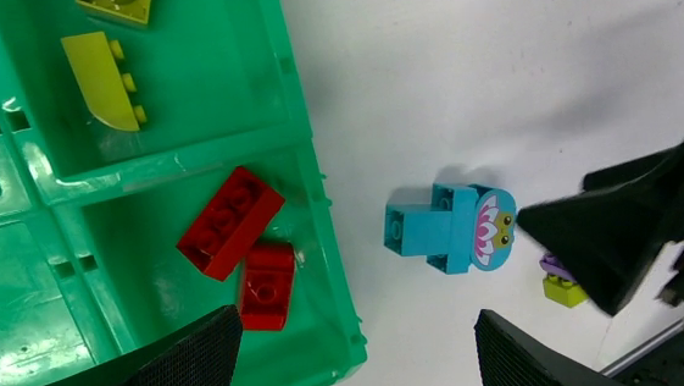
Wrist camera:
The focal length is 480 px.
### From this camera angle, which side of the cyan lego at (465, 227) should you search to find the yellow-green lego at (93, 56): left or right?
left

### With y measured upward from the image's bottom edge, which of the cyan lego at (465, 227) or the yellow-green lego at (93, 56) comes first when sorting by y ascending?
the cyan lego

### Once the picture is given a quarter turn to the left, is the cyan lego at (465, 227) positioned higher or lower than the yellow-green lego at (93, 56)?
higher

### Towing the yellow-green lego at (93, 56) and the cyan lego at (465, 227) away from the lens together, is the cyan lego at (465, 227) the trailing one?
no

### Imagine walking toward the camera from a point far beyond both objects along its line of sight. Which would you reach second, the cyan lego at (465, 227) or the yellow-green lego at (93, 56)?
the yellow-green lego

